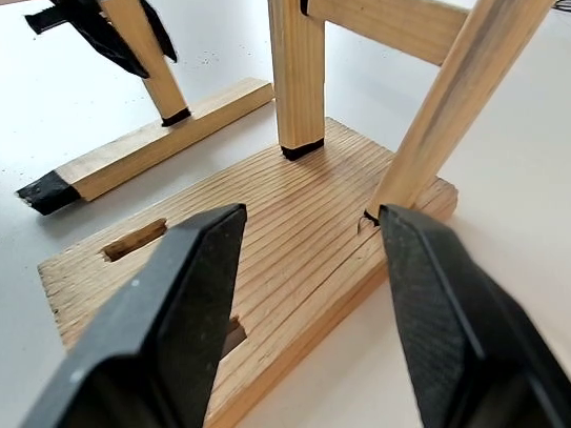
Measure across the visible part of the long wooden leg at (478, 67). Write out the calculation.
Physical size ≈ 2.4 cm
Opposite edges: (450, 51), (501, 80)
Apparent size = √((501 - 450)² + (80 - 51)²) = 59 px
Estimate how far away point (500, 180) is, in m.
0.26
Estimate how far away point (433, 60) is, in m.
0.15
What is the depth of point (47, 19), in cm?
21.8
